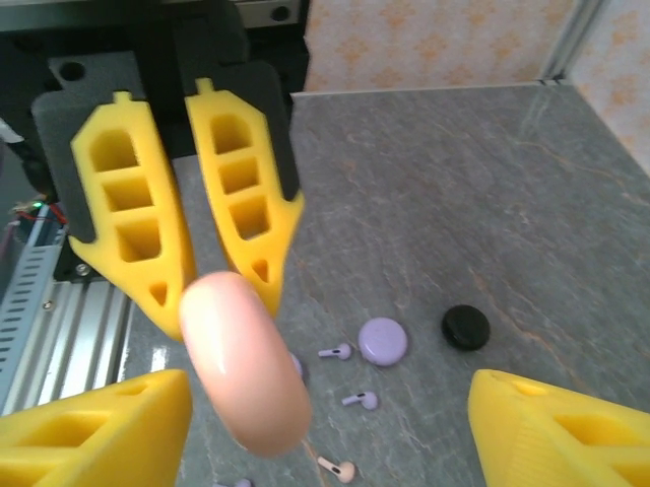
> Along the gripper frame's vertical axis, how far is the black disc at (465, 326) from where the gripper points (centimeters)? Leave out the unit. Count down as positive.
18.5
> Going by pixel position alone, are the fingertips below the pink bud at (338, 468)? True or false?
false
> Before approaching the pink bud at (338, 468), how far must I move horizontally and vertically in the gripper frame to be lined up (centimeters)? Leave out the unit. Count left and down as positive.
[-0.8, 25.1]
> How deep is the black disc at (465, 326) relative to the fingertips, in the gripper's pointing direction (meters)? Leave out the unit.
0.258
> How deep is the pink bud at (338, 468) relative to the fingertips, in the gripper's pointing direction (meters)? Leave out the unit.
0.149
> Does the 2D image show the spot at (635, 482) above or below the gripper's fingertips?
below
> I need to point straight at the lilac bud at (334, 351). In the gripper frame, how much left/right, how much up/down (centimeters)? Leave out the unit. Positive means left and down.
[-0.5, 20.3]
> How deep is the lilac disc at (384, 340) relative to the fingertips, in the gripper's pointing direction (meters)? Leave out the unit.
0.244
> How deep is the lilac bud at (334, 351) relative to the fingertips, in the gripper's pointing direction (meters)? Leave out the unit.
0.241
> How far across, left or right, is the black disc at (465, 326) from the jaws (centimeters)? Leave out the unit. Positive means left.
-14.0
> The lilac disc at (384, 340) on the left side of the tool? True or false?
false
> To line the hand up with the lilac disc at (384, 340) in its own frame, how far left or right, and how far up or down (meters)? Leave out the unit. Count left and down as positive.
[-0.055, 0.191]
